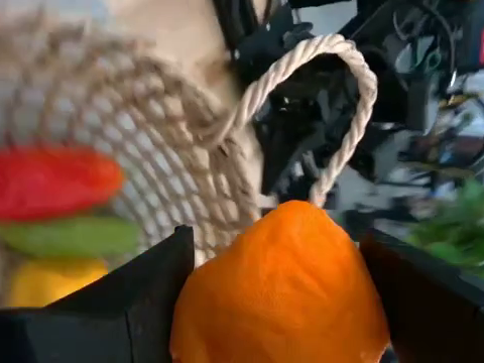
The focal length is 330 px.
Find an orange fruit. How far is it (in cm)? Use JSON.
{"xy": [277, 287], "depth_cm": 7.8}
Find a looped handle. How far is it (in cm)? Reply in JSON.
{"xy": [309, 101], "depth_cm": 30.3}
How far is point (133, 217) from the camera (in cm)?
34.2
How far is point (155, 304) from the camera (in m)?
0.072
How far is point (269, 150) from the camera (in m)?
0.329
